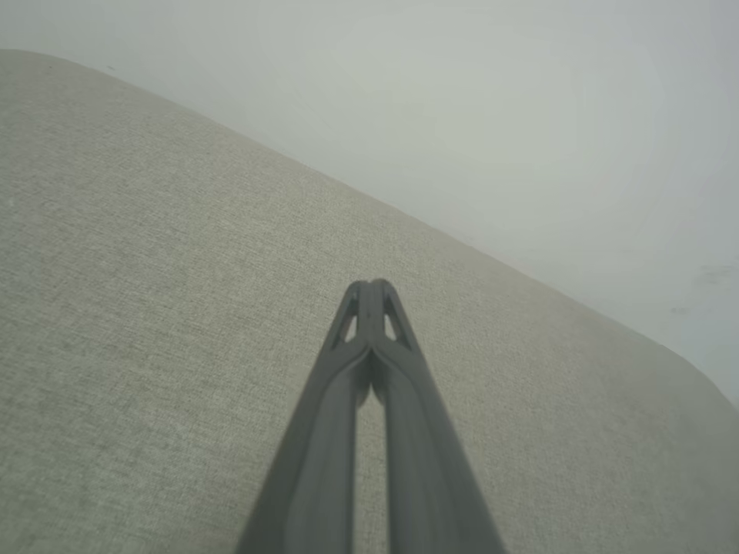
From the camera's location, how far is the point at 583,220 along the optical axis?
0.645 metres

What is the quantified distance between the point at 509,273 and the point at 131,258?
1.333ft

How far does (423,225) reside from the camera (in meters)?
0.467

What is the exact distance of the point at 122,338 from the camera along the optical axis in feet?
0.638

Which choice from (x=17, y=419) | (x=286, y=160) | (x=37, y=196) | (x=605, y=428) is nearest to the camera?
(x=17, y=419)

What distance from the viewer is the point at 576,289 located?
733 millimetres

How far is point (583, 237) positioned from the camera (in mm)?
665

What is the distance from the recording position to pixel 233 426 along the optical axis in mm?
190

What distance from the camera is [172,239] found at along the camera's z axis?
10.06 inches

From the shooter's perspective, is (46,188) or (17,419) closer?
(17,419)

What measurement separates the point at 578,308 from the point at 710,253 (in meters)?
0.403

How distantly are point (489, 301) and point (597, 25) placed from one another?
42.1 centimetres

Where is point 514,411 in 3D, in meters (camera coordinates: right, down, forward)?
(0.111, 0.103, 0.285)

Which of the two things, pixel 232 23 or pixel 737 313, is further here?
pixel 737 313

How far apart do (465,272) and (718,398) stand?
0.449 m

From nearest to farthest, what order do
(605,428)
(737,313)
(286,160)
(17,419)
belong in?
1. (17,419)
2. (605,428)
3. (286,160)
4. (737,313)

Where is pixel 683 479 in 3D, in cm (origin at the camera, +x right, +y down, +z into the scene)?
(28.4, 18.5, 32.2)

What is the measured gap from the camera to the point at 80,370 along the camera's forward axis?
6.95 inches

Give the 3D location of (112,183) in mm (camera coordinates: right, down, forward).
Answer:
(-183, -67, 269)

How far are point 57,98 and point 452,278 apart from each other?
40.0 centimetres

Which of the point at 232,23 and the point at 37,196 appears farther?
the point at 232,23

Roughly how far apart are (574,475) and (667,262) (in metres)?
0.616

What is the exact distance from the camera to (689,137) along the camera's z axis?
1.805 ft
